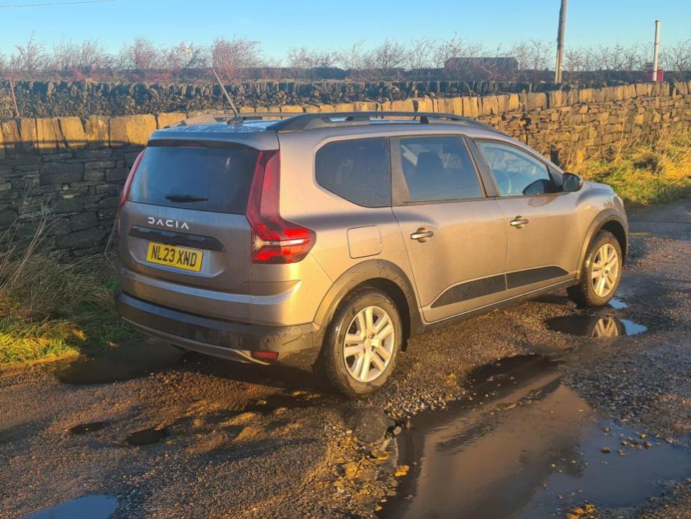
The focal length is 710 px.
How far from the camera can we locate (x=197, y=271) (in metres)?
4.29

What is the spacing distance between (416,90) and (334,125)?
13533 millimetres

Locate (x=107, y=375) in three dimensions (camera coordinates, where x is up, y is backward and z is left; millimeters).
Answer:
(-849, -5176, 1734)

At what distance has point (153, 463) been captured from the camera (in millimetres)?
3721

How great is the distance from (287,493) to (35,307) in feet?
11.7

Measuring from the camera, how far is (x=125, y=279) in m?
4.81

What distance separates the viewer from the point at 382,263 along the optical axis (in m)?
4.53

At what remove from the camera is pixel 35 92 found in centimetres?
1789

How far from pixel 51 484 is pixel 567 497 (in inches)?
99.2

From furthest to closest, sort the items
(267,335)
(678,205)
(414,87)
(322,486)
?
(414,87) → (678,205) → (267,335) → (322,486)

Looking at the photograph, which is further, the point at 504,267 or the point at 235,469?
the point at 504,267

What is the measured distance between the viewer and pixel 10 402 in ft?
15.3

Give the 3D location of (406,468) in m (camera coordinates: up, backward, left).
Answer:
(-1.08, -3.66, -0.31)

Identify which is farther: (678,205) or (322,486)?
(678,205)

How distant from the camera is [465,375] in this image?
497cm

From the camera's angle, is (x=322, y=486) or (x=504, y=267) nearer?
(x=322, y=486)

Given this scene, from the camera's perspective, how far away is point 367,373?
459 centimetres

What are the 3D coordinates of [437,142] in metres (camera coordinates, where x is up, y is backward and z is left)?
(0.86, -5.19, -0.67)

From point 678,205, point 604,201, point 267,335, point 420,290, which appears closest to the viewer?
point 267,335

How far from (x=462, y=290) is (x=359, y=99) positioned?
1154cm

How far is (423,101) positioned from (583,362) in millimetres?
6740

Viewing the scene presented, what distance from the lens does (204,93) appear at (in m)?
16.4

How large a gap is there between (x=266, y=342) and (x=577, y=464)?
5.92ft
